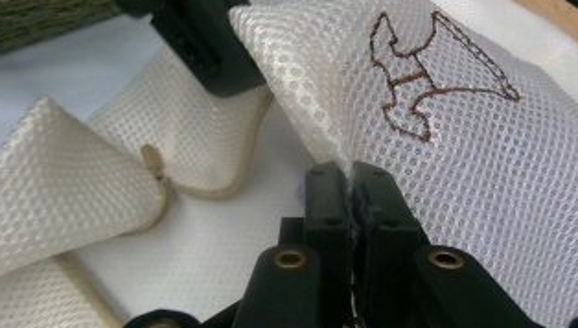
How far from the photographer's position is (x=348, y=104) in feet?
0.390

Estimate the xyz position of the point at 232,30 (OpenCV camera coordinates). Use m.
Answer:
(-0.016, -0.038, 0.116)

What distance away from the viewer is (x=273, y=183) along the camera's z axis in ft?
0.744

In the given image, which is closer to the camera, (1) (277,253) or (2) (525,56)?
(1) (277,253)

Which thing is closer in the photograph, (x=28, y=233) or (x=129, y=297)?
(x=28, y=233)

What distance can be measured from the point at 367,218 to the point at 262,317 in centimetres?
3.3

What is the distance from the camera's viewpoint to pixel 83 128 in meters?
0.180

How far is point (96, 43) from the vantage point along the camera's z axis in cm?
28.9

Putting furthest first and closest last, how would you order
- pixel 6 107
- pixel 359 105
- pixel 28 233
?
1. pixel 6 107
2. pixel 28 233
3. pixel 359 105

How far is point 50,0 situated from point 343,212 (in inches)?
10.89

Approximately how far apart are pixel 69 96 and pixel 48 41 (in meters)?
0.054

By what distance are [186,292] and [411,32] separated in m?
0.154

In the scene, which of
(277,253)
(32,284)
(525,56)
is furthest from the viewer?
(525,56)

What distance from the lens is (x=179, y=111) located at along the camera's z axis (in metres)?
0.231

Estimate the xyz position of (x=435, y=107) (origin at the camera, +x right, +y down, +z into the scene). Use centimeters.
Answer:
(5.0, -1.9, 13.6)

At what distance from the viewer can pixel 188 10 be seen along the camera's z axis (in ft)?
0.372

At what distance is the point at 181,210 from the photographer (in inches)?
8.50

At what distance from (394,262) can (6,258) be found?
0.144m

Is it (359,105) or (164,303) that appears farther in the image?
(164,303)

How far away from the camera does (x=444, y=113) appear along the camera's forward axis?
13.6cm

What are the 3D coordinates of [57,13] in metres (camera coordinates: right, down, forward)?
(-0.155, -0.101, 0.278)

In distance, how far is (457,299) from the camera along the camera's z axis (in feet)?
0.196

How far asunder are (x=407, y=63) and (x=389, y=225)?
0.268 ft
